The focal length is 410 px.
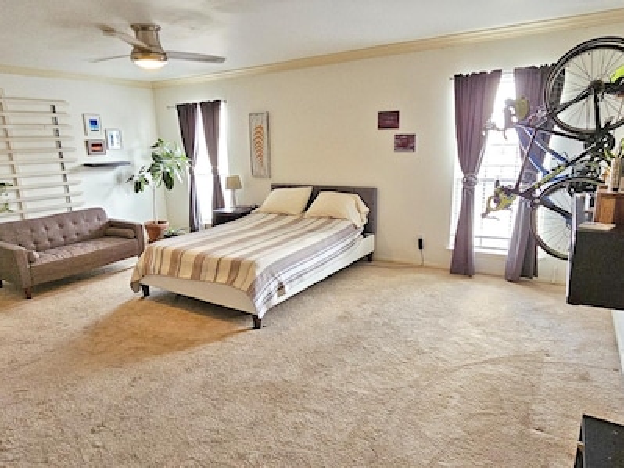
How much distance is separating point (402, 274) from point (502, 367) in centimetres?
186

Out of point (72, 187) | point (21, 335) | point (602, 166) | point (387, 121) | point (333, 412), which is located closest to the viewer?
point (333, 412)

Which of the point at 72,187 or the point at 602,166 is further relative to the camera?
the point at 72,187

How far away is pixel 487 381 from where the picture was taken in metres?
2.41

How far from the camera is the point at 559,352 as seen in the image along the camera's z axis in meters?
2.68

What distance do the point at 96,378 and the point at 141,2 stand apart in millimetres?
2454

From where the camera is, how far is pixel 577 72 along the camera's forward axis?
11.6 feet

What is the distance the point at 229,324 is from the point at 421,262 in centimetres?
237

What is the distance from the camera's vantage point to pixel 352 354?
2765 mm

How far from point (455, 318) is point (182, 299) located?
7.89 feet

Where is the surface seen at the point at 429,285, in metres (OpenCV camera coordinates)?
(1.14, 0.50, 4.00)

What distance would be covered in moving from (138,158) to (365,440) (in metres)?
5.52

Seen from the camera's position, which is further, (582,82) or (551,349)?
(582,82)

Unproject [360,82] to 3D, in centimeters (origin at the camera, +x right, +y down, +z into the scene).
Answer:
(54, -168, 455)

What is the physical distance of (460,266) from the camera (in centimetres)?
425

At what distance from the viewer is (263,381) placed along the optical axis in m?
2.48

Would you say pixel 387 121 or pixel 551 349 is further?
pixel 387 121

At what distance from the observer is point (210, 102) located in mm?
5663

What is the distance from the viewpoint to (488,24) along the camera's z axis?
11.6ft

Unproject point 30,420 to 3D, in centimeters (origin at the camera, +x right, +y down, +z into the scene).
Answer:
(-148, 98, 217)

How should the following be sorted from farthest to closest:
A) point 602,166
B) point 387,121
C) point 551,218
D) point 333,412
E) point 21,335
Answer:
point 387,121 > point 551,218 > point 21,335 > point 602,166 > point 333,412

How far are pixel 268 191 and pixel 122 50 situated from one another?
7.56 feet

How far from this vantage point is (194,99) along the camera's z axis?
5.91m
